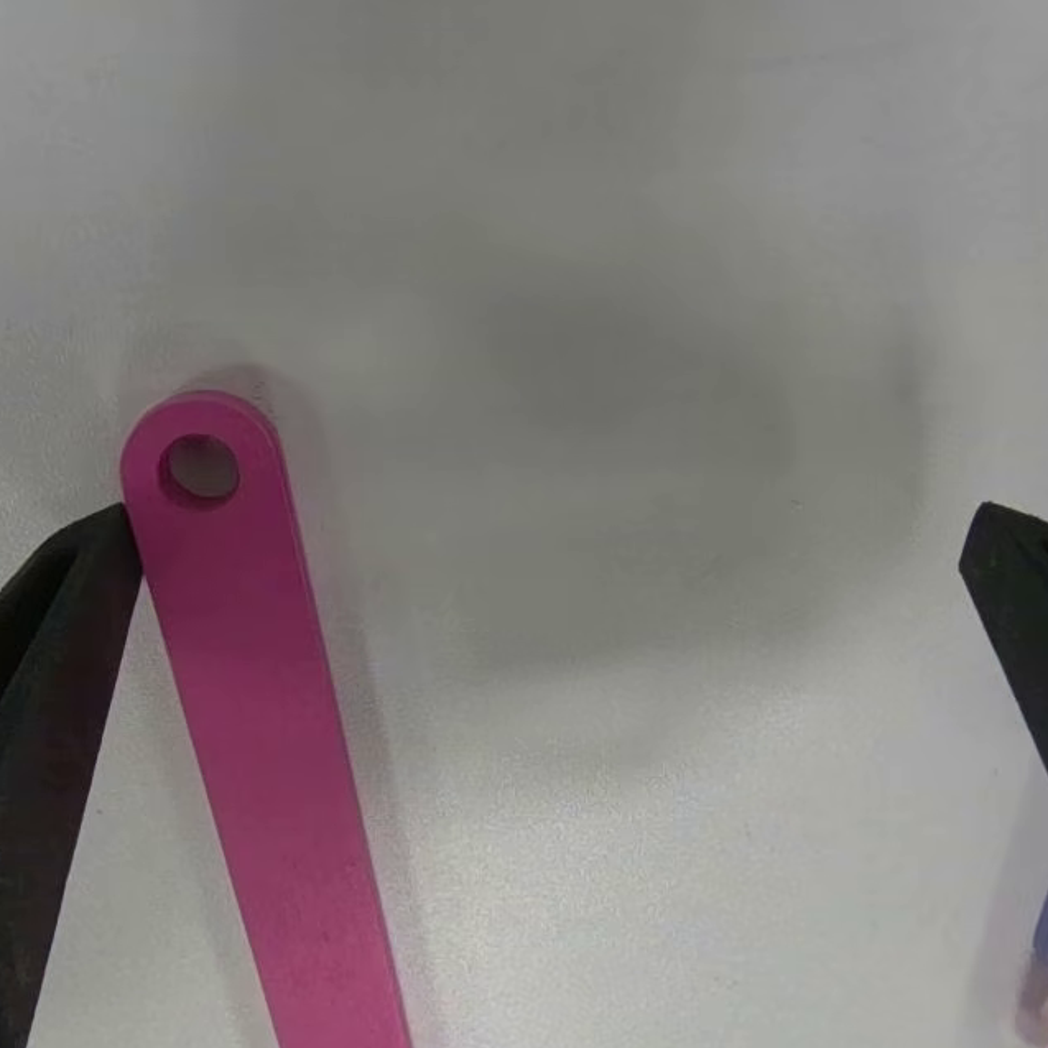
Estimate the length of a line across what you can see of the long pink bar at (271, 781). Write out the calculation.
Physical size ≈ 1.8 cm
Edge pixels: (210, 795), (350, 764)
Size in pixels = sqrt((350 - 210)^2 + (795 - 764)^2) = 143 px
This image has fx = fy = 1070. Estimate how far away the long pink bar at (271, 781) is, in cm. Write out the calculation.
Distance = focal length * physical size / size in pixels = 1070 * 1.8 / 143 = 13.5 cm
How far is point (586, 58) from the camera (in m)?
0.118
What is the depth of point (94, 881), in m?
0.143
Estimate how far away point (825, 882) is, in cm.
16.1
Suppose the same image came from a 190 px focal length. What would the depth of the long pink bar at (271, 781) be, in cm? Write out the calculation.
Distance = focal length * physical size / size in pixels = 190 * 1.8 / 143 = 2.4 cm
